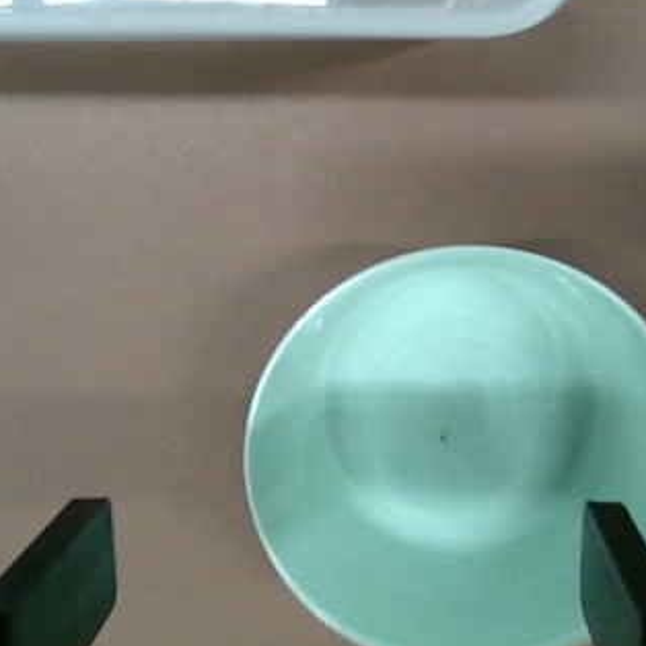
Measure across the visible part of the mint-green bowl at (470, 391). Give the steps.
True size ~ 11.9 cm
Edges: (309, 605), (626, 305)
Apparent size = sqrt((626 - 309)**2 + (605 - 305)**2) = 436 px
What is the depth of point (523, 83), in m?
0.24
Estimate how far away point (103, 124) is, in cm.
24.0
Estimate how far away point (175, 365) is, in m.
0.25
